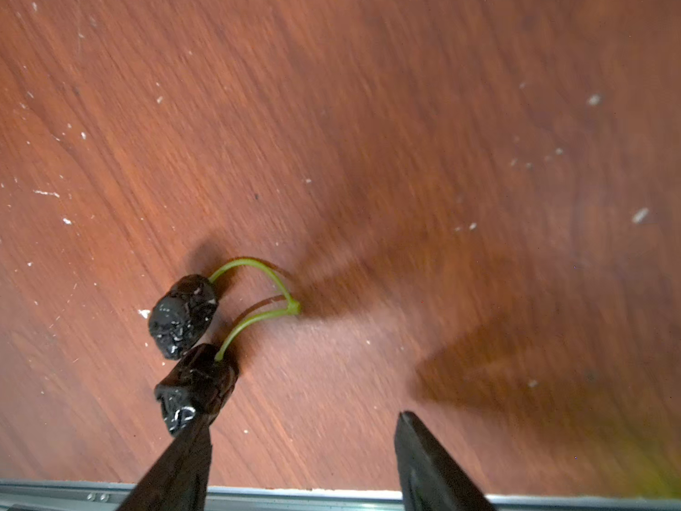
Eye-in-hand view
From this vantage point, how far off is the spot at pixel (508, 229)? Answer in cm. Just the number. 8.2
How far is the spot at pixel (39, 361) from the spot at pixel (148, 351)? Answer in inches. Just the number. 5.1
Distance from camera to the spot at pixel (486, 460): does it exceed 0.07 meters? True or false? True
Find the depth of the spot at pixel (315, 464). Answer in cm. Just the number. 13.6
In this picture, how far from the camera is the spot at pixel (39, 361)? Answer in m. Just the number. 0.199
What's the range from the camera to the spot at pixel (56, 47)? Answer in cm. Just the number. 10.3
